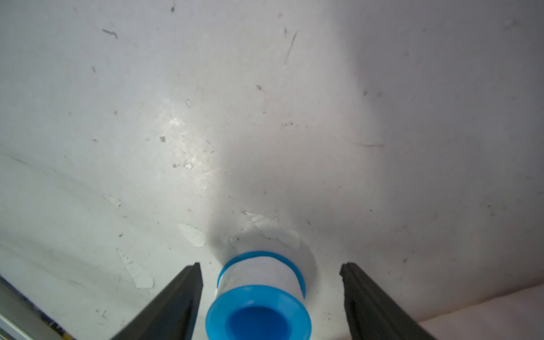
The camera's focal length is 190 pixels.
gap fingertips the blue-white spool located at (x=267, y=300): 0.4 in
